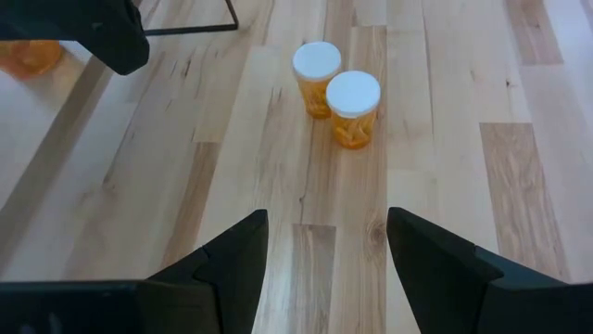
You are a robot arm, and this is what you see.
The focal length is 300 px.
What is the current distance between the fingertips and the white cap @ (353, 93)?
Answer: 16.9 centimeters.
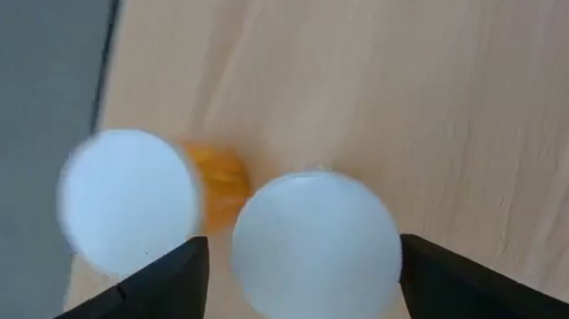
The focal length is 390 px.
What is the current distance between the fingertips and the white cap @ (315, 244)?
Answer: 1.8 centimeters.
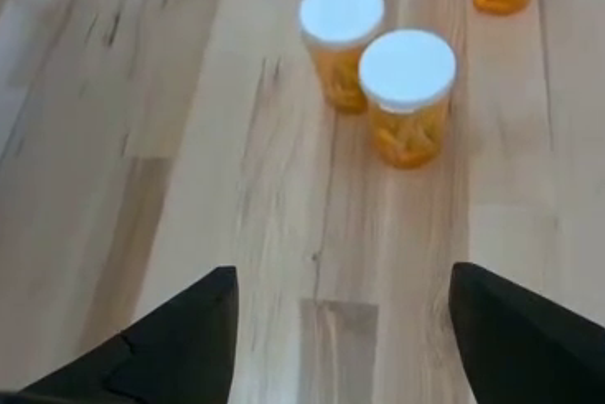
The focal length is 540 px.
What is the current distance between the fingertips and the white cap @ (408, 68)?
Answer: 16.9 centimeters.
